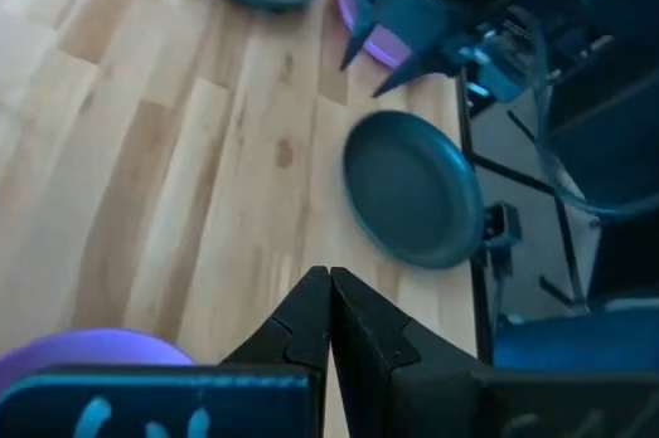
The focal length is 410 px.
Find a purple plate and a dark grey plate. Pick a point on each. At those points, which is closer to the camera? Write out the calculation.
Purple plate: at (95, 348), depth ≈ 28.4 cm
Dark grey plate: at (411, 180), depth ≈ 49.4 cm
Depths: 28.4 < 49.4
Closer: purple plate
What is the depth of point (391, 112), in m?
0.49
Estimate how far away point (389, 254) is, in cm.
44.1
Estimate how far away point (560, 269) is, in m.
2.02
